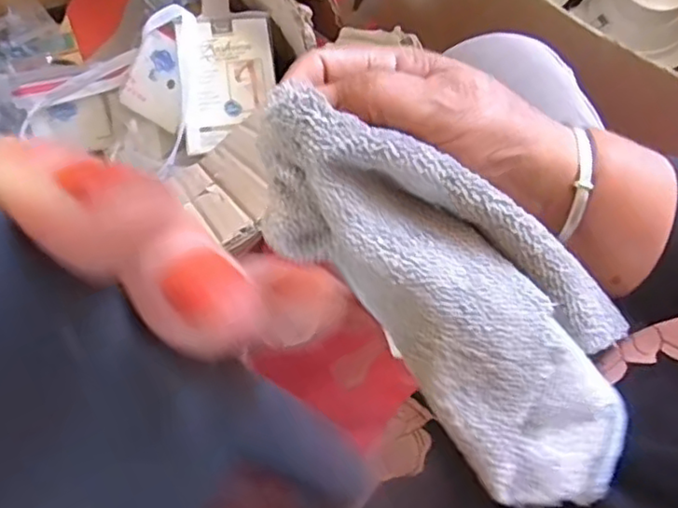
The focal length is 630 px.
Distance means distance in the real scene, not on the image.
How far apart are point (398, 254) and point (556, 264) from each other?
7.3 centimetres

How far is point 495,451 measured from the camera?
244 mm

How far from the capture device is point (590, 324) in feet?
0.915

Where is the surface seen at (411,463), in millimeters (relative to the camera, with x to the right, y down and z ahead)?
(34, 97, 297)

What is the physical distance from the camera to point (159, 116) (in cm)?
68.0

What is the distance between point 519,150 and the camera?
26.2 centimetres

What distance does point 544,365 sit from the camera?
0.250 m

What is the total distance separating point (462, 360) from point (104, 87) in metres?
0.626

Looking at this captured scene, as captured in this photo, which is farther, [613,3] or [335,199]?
[613,3]

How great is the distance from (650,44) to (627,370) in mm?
790

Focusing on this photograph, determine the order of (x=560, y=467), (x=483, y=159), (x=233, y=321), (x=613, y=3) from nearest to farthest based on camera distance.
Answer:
1. (x=233, y=321)
2. (x=560, y=467)
3. (x=483, y=159)
4. (x=613, y=3)

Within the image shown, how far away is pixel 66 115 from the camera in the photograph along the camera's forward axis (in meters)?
0.745

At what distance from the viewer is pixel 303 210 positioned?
24.8 cm

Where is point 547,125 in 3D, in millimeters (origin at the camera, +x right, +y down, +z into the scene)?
(91, -56, 273)

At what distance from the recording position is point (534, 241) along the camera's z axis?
0.855 feet

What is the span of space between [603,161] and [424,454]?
0.510 feet

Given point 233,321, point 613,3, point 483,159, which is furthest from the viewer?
point 613,3

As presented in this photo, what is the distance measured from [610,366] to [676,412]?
0.144ft

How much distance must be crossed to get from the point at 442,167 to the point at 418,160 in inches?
0.42

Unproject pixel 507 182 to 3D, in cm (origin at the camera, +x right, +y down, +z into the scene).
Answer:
(7.3, -3.2, 27.4)

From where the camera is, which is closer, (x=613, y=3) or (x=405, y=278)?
(x=405, y=278)

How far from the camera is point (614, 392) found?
0.256 metres

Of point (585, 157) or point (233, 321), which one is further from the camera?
point (585, 157)
